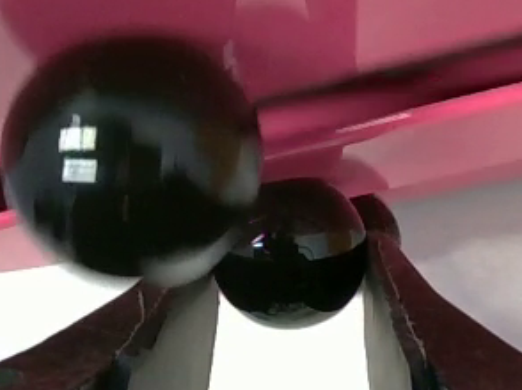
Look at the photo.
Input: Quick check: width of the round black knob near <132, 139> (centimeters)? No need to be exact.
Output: 3 cm.
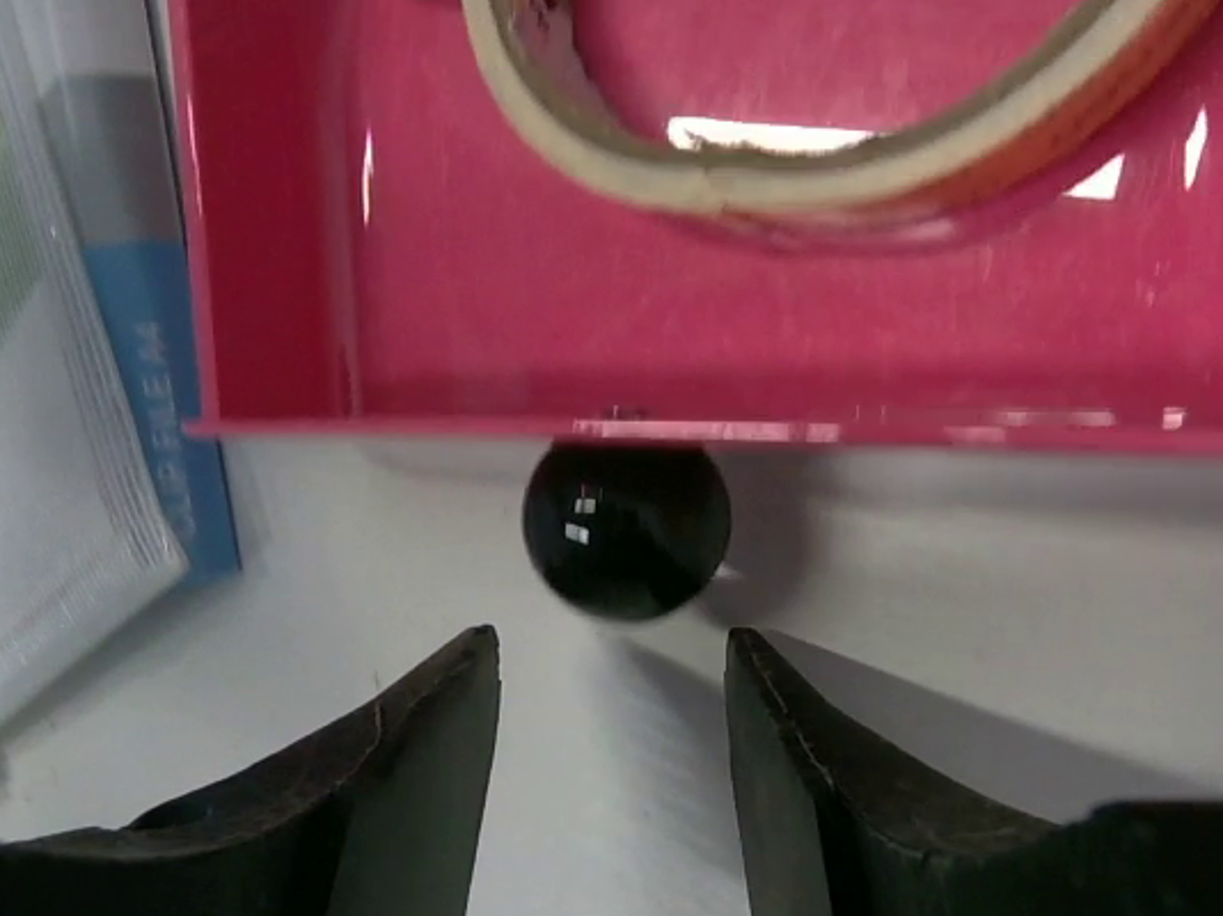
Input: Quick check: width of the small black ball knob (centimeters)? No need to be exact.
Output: 3 cm.
